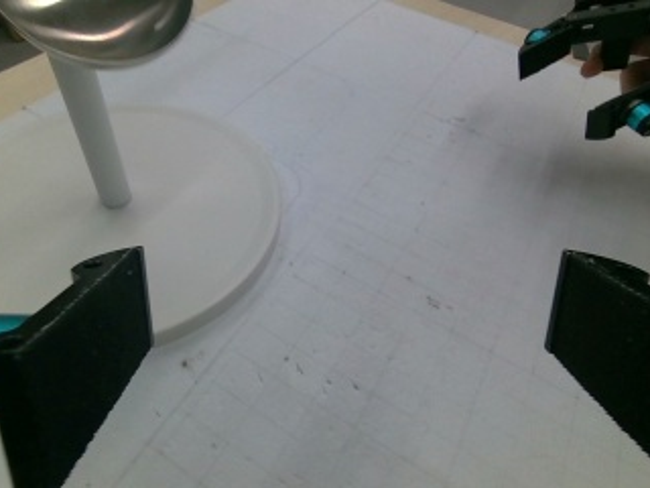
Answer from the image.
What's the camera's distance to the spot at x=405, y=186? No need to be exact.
33 cm
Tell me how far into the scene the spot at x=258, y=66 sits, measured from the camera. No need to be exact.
41 cm
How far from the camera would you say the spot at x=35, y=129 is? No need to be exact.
30 cm
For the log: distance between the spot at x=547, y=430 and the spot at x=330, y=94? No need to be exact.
30 cm
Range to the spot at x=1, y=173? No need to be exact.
27 cm
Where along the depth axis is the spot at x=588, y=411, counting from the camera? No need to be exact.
24 cm
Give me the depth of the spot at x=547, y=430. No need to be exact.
23 cm
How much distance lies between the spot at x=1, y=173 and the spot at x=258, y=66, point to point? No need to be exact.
24 cm
